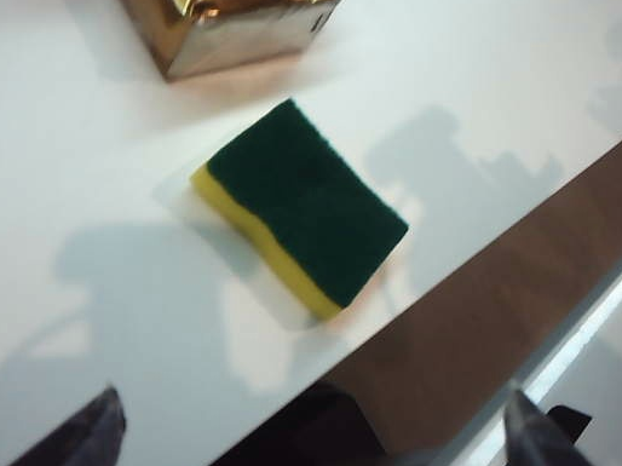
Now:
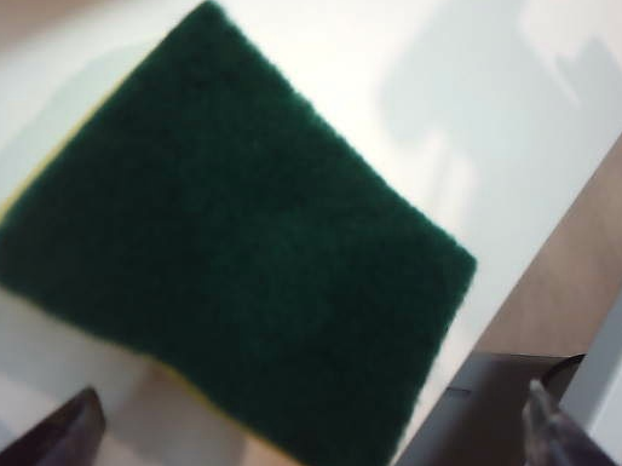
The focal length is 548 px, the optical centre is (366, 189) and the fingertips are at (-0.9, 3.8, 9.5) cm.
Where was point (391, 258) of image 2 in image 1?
[362, 211]
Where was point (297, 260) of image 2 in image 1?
[318, 204]
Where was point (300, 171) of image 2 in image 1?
[323, 168]
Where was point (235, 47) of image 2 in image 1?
[298, 115]
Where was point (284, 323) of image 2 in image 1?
[310, 224]
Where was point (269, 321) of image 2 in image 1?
[304, 221]
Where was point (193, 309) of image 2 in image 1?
[274, 204]
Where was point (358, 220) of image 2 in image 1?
[348, 195]
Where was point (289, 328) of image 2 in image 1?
[312, 226]
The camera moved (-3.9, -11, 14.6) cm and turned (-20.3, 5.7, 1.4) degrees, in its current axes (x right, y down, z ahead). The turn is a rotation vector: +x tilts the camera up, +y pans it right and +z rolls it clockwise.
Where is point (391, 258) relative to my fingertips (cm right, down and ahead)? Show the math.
Match in image 1: (362, 211)
Lens distortion: small
With the camera's turn undone = (362, 211) rotated by (20.3, -5.7, -1.4) degrees = (303, 11)
Parallax in y = 11 - 258 = -247 px
Pixels from centre = 11 - 189 = -178 px
Depth = (focal length · move down - pixels from centre · move ahead) / parallax = (548 · (-11) - (-178) · 14.6) / (-247) = (-6028 - (-2598.8)) / (-247) = -3429.2 / (-247) = 13.9 cm
Right of the camera = (x - centre x) · depth / focal length = (391 - 366) · 13.9 / 548 = 0.6 cm
Down from the camera = (y - centre y) · depth / focal length = (258 - 189) · 13.9 / 548 = 1.8 cm
From the fingertips = (right, down, depth) - fingertips = (0.6, 1.8, 13.9) - (-0.9, 3.8, 9.5) = (1.5, -2.0, 4.4) cm
Between the fingers? no
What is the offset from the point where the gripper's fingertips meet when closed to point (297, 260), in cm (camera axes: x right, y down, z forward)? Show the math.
Match in image 1: (318, 204)
Lens distortion: small
With the camera's turn undone = (318, 204) rotated by (20.3, -5.7, -1.4) degrees = (255, 4)
Parallax in y = 4 - 260 = -256 px
Pixels from centre = 4 - 189 = -185 px
Depth = (focal length · move down - pixels from centre · move ahead) / parallax = (548 · (-11) - (-185) · 14.6) / (-256) = (-6028 - (-2701)) / (-256) = -3327 / (-256) = 13.0 cm
Right of the camera = (x - centre x) · depth / focal length = (297 - 366) · 13.0 / 548 = -1.6 cm
Down from the camera = (y - centre y) · depth / focal length = (260 - 189) · 13.0 / 548 = 1.7 cm
From the fingertips = (right, down, depth) - fingertips = (-1.6, 1.7, 13.0) - (-0.9, 3.8, 9.5) = (-0.7, -2.1, 3.5) cm
Between the fingers? no
